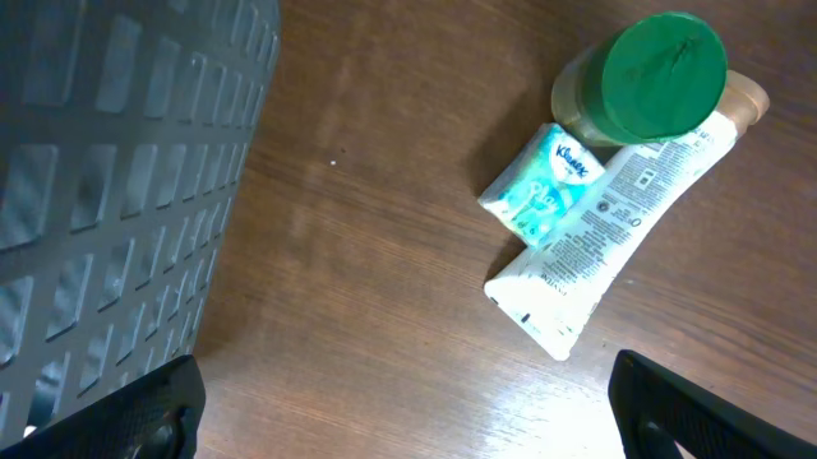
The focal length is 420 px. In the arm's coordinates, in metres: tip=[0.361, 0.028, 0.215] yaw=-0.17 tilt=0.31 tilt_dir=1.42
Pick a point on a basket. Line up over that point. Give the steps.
Basket: at (115, 191)
Where the gripper would land: (410, 231)
Error right in the image ≈ -0.093 m
Error up in the image ≈ 0.039 m
Image right, in the arm's axes = (cos(yaw), sin(yaw)) = (cos(-0.17), sin(-0.17)) = (0.986, -0.169)
Image up, in the arm's axes = (-sin(yaw), cos(yaw)) = (0.169, 0.986)
Move = error right * image right + error up * image up = -0.093 * (0.986, -0.169) + 0.039 * (0.169, 0.986) = (-0.085, 0.054) m
Target = tip + move = (0.361, 0.028) + (-0.085, 0.054) = (0.276, 0.082) m
Length of the move = sqrt((-0.085)^2 + 0.054^2) = 0.101 m
Lined up before moving (within 0.02 m)? 0.101 >= 0.02, so no
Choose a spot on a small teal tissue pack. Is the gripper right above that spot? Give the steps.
Small teal tissue pack: at (550, 189)
Where the gripper would land: (410, 231)
Error right in the image ≈ 0.095 m
Error up in the image ≈ 0.034 m
Image right, in the arm's axes = (cos(yaw), sin(yaw)) = (cos(-0.17), sin(-0.17)) = (0.986, -0.169)
Image up, in the arm's axes = (-sin(yaw), cos(yaw)) = (0.169, 0.986)
Move = error right * image right + error up * image up = 0.095 * (0.986, -0.169) + 0.034 * (0.169, 0.986) = (0.099, 0.017) m
Target = tip + move = (0.361, 0.028) + (0.099, 0.017) = (0.460, 0.045) m
Length of the move = sqrt(0.099^2 + 0.017^2) = 0.100 m
Lined up (within 0.02 m)? 0.100 >= 0.02, so no
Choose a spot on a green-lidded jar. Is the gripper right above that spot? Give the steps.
Green-lidded jar: at (650, 70)
Where the gripper would land: (410, 231)
Error right in the image ≈ 0.126 m
Error up in the image ≈ 0.100 m
Image right, in the arm's axes = (cos(yaw), sin(yaw)) = (cos(-0.17), sin(-0.17)) = (0.986, -0.169)
Image up, in the arm's axes = (-sin(yaw), cos(yaw)) = (0.169, 0.986)
Move = error right * image right + error up * image up = 0.126 * (0.986, -0.169) + 0.100 * (0.169, 0.986) = (0.141, 0.077) m
Target = tip + move = (0.361, 0.028) + (0.141, 0.077) = (0.502, 0.105) m
Length of the move = sqrt(0.141^2 + 0.077^2) = 0.161 m
Lined up (within 0.02 m)? 0.161 >= 0.02, so no
